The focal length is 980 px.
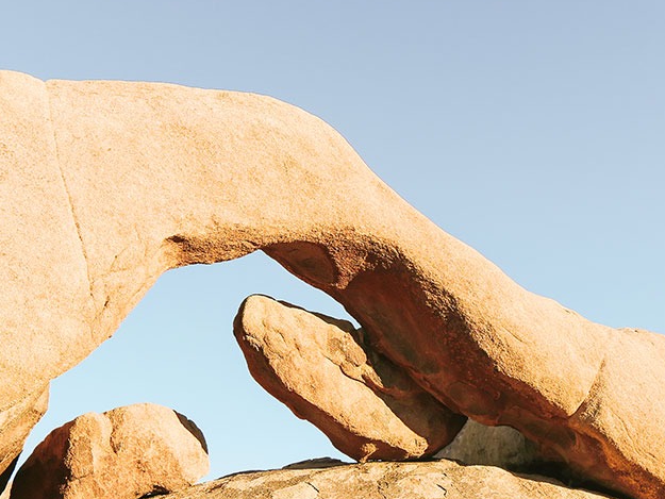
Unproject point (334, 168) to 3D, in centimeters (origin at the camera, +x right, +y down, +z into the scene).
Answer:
(1, -48, 582)

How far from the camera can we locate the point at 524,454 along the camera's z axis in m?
6.86

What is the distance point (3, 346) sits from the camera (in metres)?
4.33

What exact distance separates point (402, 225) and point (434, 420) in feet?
4.83

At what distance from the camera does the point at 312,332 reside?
6129 mm

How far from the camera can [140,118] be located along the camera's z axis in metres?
5.24

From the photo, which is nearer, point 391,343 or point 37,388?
point 37,388

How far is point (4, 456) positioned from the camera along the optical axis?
487 centimetres

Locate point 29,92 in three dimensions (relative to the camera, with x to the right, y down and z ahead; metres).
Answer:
(-1.56, -0.81, 5.10)

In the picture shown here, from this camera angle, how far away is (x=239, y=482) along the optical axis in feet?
19.8

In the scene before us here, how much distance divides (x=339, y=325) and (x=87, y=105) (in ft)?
7.04

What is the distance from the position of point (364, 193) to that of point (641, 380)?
2317mm

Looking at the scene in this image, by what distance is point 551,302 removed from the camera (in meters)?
6.63

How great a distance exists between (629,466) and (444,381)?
132 centimetres

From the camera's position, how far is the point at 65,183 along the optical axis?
4822 mm

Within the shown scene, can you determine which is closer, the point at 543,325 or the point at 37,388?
the point at 37,388

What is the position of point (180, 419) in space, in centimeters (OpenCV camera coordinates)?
(-96, 108, 618)

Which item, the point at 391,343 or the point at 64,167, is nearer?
the point at 64,167

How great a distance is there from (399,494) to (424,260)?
1.40m

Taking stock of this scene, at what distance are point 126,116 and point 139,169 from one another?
1.14ft

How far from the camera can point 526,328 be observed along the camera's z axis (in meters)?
6.08
